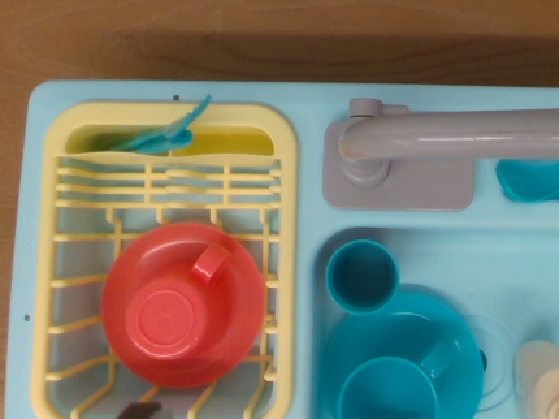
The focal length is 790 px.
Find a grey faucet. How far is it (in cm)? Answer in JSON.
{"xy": [525, 138], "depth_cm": 27.3}
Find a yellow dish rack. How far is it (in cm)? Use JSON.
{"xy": [77, 216], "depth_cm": 46.8}
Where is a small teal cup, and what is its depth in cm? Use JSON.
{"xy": [363, 275], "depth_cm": 49.5}
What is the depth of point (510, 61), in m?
0.563
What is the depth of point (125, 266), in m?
0.483
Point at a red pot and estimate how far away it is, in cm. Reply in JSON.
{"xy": [183, 305], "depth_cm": 45.0}
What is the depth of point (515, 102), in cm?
45.3
